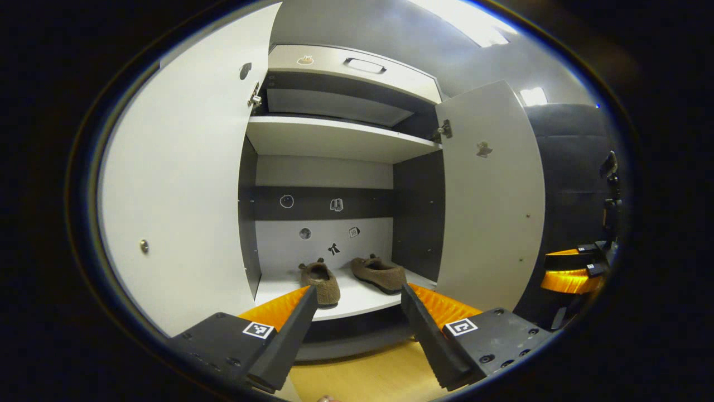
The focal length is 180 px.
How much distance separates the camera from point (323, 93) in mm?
410

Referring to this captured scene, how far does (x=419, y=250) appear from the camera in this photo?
0.530 metres

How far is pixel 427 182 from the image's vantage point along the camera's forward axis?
504 millimetres

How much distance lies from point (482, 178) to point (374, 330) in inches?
23.01

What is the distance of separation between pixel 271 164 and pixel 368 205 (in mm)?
372

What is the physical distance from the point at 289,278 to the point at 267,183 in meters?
0.358

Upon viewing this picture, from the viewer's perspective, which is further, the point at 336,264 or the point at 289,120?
the point at 336,264

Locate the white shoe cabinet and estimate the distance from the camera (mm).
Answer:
(340, 139), 410 mm

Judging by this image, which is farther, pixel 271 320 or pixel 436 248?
pixel 436 248

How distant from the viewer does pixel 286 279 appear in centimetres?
49.7

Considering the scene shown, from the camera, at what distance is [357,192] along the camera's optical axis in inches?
24.54

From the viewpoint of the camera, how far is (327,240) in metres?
0.592

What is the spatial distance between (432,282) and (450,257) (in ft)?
0.420

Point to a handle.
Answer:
(365, 65)

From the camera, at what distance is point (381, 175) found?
2.141 feet

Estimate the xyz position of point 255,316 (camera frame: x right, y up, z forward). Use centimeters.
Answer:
(-6.6, -8.4, 8.0)

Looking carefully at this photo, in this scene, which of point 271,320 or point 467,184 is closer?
point 271,320

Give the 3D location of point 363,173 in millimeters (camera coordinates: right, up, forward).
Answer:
(28, 120, 629)

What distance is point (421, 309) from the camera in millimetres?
95
